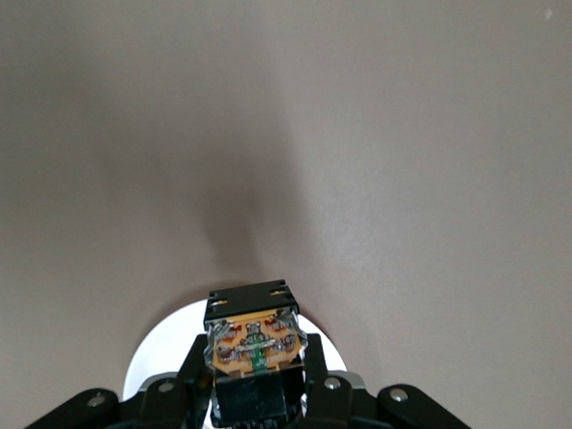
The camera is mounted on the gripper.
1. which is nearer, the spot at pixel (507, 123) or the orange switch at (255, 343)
The orange switch at (255, 343)
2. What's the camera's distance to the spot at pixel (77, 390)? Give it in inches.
12.3 inches
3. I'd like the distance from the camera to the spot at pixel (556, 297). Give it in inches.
11.9 inches
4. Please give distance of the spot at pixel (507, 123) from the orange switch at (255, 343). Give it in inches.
10.8 inches
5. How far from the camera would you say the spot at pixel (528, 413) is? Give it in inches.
12.2 inches
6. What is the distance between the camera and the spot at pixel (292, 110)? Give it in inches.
11.6 inches
